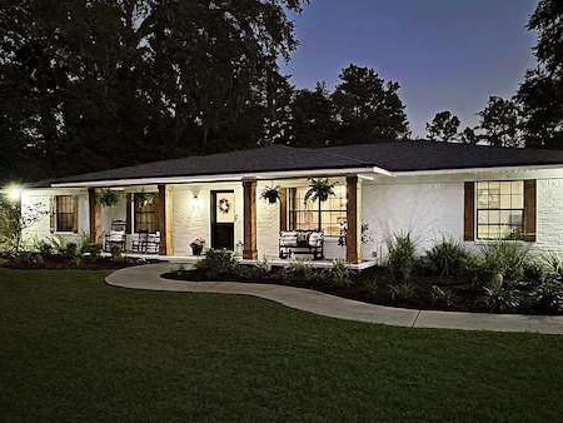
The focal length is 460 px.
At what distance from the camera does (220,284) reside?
9670 mm

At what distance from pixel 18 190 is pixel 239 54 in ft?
41.7

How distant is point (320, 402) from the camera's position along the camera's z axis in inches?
142

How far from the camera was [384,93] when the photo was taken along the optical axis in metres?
37.6

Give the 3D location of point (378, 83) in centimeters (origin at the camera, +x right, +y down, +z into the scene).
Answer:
(793, -1043, 3729)

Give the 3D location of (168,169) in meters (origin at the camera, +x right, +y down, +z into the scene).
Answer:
(-3.49, -1.28, 14.24)

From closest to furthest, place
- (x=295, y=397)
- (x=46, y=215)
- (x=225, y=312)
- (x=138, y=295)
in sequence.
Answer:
(x=295, y=397) → (x=225, y=312) → (x=138, y=295) → (x=46, y=215)

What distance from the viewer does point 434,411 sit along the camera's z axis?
3416mm

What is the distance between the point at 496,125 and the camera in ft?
139

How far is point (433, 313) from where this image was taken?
6.78m

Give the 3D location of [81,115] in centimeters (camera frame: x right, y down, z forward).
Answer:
(-950, -454, 2223)

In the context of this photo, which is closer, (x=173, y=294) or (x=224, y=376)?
(x=224, y=376)

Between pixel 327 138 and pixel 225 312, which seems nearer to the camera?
pixel 225 312

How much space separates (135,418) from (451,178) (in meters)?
9.89

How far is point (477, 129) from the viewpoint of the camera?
44576 millimetres

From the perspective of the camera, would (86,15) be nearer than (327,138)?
Yes

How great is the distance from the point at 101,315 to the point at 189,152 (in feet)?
63.0

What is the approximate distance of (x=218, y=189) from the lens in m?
14.4

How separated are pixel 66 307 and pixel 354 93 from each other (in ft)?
107

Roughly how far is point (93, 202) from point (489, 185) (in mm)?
11918

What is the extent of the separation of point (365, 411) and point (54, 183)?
1462 centimetres

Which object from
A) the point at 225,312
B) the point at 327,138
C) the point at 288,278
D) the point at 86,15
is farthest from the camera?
the point at 327,138

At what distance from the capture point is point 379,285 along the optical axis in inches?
352
